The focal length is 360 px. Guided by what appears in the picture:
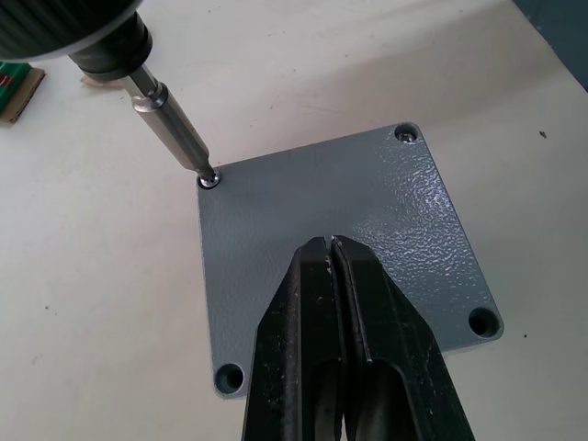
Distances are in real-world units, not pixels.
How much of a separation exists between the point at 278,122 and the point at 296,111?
0.012 metres

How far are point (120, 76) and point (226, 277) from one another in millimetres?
60

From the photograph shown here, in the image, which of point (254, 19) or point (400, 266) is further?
point (254, 19)

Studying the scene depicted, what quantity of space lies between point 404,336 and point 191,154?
0.275 ft

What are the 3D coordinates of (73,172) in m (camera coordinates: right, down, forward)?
(-0.121, -0.025, 0.196)

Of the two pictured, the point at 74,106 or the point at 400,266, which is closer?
the point at 400,266

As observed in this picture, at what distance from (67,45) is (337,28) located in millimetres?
193

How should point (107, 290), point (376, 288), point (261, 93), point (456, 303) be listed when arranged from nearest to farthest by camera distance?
point (376, 288) < point (456, 303) < point (107, 290) < point (261, 93)

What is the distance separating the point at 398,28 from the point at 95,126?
0.188 m

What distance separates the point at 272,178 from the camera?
4.80 inches

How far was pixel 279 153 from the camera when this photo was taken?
4.95 inches

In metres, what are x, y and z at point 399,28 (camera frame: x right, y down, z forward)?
(0.063, -0.113, 0.215)

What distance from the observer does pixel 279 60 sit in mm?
215

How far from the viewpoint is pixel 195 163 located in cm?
11.9

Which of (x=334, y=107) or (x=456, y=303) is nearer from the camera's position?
(x=456, y=303)

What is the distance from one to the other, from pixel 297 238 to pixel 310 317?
0.164 ft

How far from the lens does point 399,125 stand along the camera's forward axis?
0.125 meters

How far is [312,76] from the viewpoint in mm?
206

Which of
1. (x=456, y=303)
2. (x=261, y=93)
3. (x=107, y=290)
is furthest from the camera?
(x=261, y=93)

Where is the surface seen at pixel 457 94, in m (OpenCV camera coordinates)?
(0.085, -0.065, 0.189)

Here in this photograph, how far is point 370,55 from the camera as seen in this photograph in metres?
0.208

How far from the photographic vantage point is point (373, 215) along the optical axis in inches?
4.45

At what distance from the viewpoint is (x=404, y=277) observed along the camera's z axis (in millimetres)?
105
